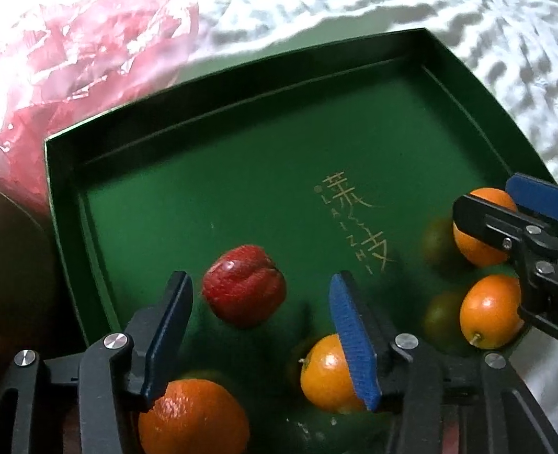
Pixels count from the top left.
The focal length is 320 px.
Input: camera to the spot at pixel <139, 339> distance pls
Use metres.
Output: 0.08
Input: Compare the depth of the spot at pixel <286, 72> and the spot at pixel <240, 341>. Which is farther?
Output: spot at pixel <286, 72>
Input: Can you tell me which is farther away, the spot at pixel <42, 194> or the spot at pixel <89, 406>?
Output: spot at pixel <42, 194>
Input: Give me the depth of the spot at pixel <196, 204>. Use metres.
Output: 0.17
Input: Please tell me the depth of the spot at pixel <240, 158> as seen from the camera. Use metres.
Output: 0.18
